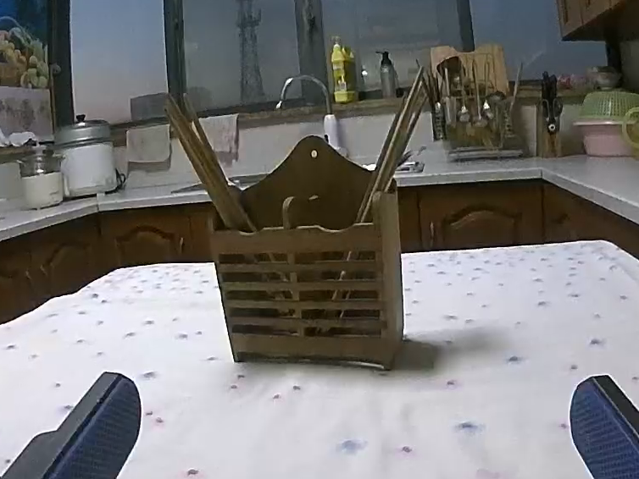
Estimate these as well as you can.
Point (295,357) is 0 millimeters above the work surface.
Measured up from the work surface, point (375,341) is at 20 millimeters.
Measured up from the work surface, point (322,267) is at 81 millimeters.
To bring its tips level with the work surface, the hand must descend 124 millimeters.
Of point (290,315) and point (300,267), point (290,315) is lower.
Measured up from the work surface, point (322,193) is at 132 millimeters.
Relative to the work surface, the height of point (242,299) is 54 millimeters.
